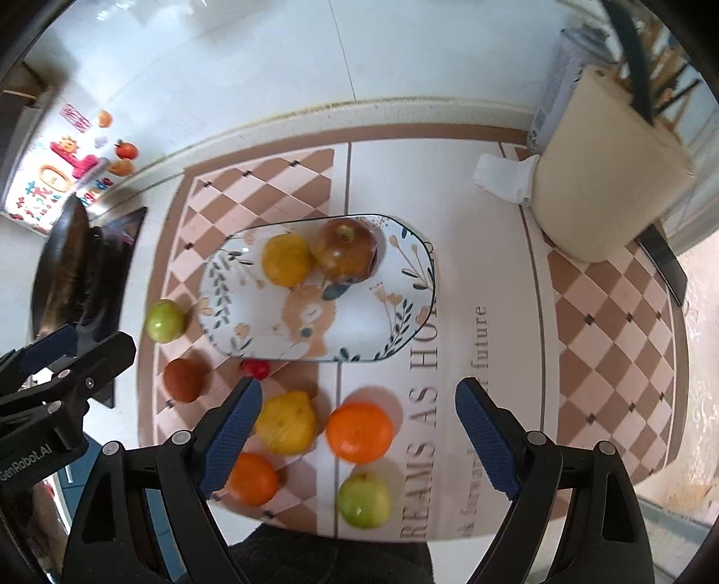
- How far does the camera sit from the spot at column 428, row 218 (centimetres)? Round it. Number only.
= 31
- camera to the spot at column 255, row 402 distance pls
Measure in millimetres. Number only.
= 106
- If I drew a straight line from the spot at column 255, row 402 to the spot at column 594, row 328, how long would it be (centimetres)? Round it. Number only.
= 36
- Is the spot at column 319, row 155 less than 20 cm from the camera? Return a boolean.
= false
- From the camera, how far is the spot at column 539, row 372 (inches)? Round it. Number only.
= 10
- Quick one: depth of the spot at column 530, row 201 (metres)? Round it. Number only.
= 0.28
